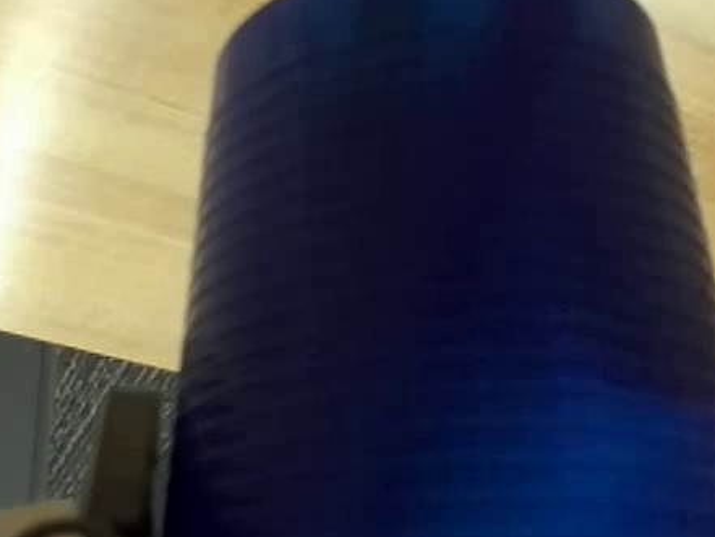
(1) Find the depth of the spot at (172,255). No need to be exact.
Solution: 0.40 metres.
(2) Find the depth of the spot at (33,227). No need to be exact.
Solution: 0.38 metres.
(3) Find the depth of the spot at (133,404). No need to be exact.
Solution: 0.15 metres.
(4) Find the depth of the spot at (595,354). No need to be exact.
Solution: 0.13 metres.
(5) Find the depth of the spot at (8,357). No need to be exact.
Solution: 1.73 metres.
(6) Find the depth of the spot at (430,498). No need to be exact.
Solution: 0.12 metres.
